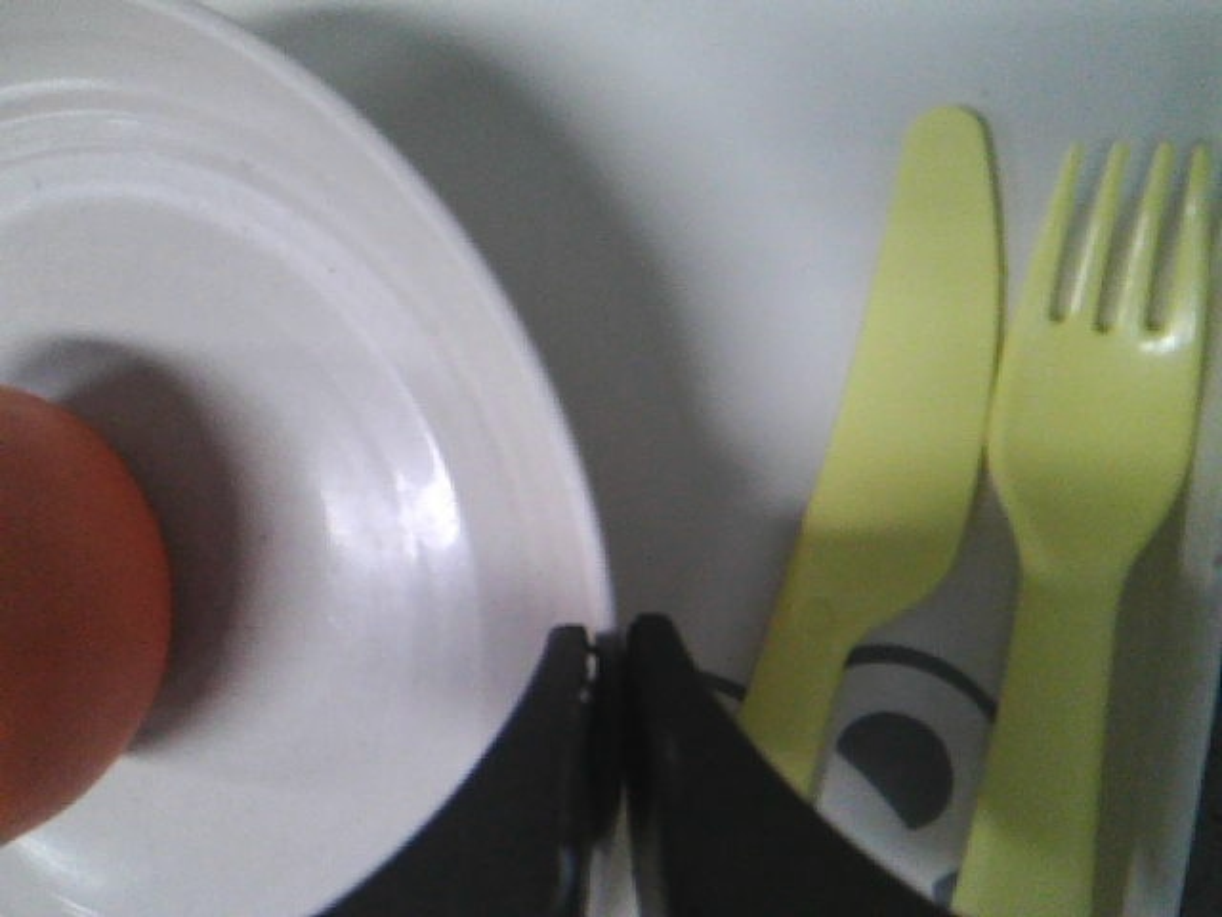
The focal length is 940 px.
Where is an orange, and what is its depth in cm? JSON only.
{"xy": [83, 553], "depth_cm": 14.9}
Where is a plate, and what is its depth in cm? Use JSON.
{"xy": [235, 281], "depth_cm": 16.2}
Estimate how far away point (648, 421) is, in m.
0.155
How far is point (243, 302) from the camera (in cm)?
16.3
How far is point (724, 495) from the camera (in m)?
0.150
